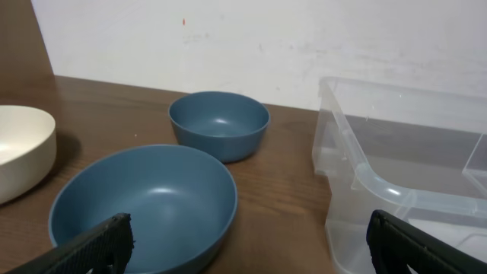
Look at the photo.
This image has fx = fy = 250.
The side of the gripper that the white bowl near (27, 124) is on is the left.
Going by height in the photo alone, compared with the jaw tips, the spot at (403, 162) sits higher.
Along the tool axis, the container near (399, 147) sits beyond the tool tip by 31.5 centimetres.
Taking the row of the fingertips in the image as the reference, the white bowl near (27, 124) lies above it.
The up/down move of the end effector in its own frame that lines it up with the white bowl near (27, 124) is 6.5 centimetres down.
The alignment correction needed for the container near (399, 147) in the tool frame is 27.5 centimetres right and 13.6 centimetres down.
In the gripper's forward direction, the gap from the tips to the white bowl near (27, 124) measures 25.0 centimetres.
